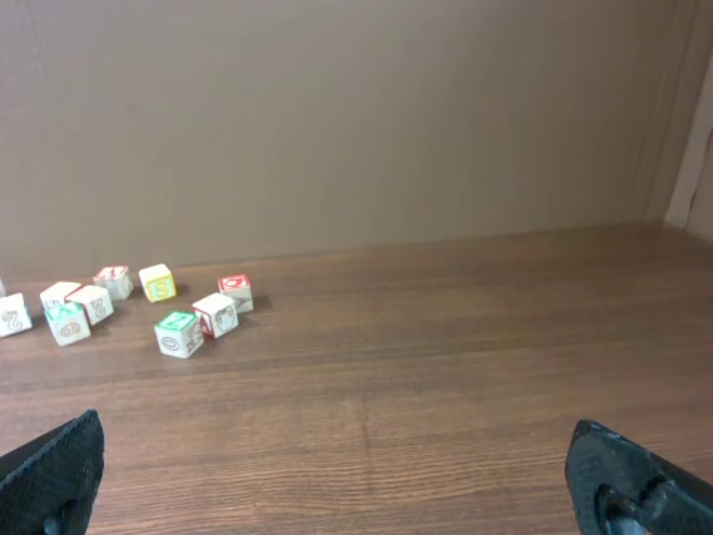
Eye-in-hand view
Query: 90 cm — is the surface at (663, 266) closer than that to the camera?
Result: yes
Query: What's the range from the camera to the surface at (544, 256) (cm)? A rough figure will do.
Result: 59 cm
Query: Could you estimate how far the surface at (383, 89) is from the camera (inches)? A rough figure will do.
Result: 22 in
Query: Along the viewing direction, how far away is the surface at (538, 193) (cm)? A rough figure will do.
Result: 64 cm
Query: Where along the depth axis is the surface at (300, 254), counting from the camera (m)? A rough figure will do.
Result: 0.63 m
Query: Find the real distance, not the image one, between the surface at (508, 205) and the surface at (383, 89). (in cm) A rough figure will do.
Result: 23 cm
